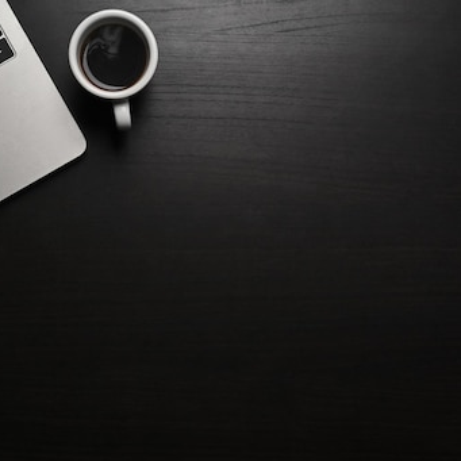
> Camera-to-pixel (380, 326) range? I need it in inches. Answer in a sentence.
Its depth is about 39.9 inches.
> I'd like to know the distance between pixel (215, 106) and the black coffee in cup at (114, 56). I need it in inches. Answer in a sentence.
My estimate is 3.6 inches.
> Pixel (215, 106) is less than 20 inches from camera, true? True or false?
false
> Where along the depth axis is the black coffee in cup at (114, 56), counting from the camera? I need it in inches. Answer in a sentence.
That's 39.2 inches.
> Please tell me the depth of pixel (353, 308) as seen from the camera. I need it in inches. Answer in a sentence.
I'd say 39.9 inches.
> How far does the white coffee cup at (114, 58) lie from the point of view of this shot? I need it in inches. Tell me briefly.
Somewhere near 39.2 inches.
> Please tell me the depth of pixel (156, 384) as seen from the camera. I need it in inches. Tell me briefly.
Depth: 39.7 inches.
